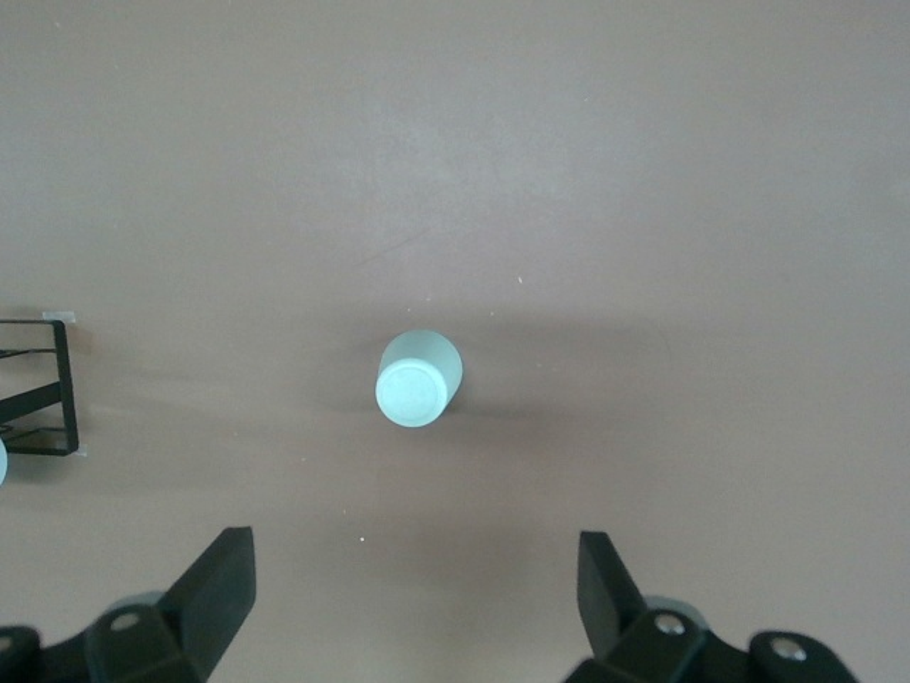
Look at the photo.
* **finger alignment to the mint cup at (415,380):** 20 mm to the left, 0 mm up
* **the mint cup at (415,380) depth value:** 429 mm
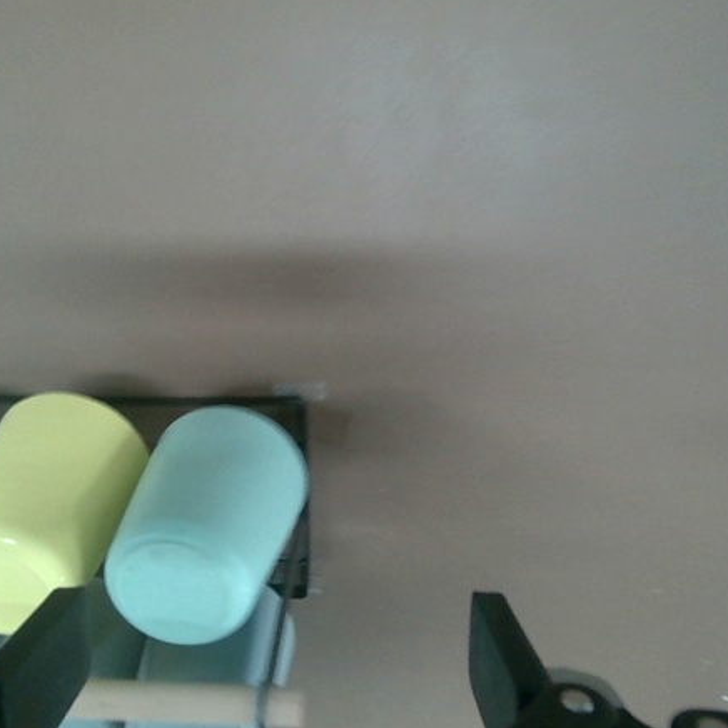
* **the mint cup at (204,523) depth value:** 241 mm
